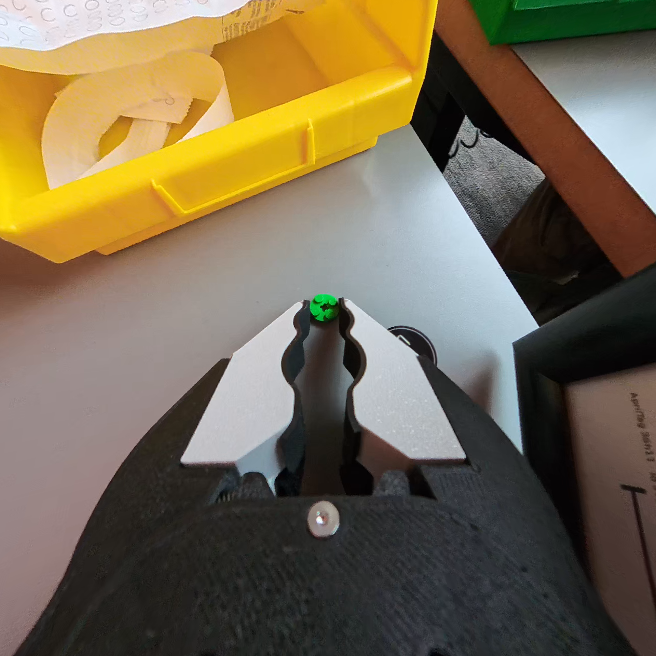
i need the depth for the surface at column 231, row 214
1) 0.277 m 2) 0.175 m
2
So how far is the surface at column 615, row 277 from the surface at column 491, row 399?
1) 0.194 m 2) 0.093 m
1
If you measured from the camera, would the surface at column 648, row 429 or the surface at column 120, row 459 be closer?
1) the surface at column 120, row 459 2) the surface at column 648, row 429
2
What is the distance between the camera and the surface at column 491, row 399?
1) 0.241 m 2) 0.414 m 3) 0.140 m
3
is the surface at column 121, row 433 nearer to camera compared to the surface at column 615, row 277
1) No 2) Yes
2
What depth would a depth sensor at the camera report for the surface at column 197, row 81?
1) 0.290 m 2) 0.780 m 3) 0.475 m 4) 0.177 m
4
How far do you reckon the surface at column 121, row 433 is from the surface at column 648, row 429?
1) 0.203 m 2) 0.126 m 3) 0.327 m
1
